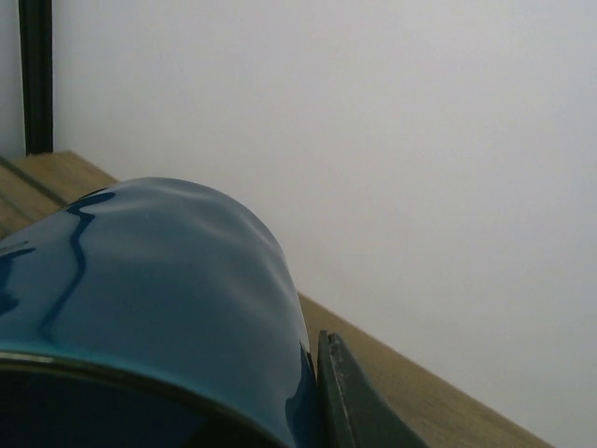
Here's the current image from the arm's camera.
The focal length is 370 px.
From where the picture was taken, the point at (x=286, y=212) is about 45.7 centimetres away.
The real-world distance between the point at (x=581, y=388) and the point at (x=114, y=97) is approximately 67.6 centimetres.
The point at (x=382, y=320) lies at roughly 44.7 centimetres from the camera.
